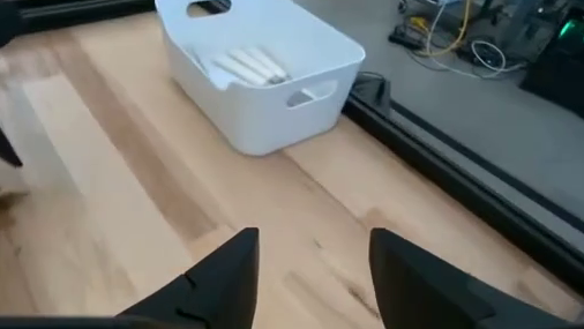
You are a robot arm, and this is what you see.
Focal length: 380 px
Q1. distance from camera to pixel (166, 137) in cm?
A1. 35.7 centimetres.

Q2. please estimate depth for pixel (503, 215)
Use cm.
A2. 32.2 centimetres.

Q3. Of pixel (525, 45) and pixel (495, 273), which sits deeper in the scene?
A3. I'd go with pixel (525, 45).

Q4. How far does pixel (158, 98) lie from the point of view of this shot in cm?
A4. Pixel (158, 98) sits about 40.0 centimetres away.

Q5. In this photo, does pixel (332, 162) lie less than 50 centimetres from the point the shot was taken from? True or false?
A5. True.

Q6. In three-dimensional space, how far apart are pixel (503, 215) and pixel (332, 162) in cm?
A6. Looks like 15.4 centimetres.

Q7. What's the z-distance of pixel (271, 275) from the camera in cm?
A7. The camera is 26.7 centimetres from pixel (271, 275).

